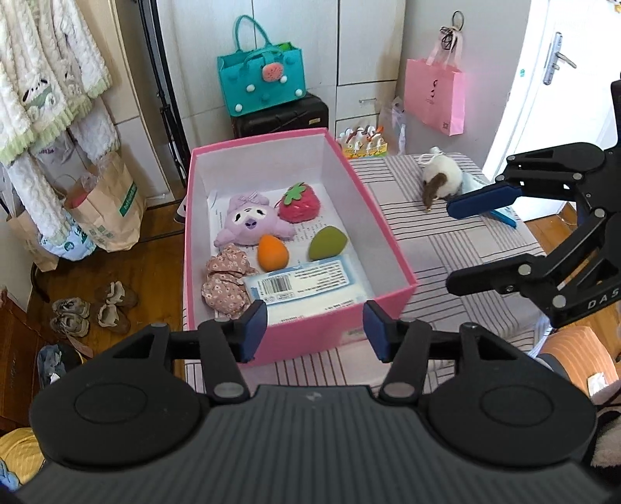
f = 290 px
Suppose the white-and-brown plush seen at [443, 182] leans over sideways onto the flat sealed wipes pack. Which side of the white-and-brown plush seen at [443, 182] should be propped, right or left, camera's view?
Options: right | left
left
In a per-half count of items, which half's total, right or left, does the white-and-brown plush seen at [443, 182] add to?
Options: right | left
right
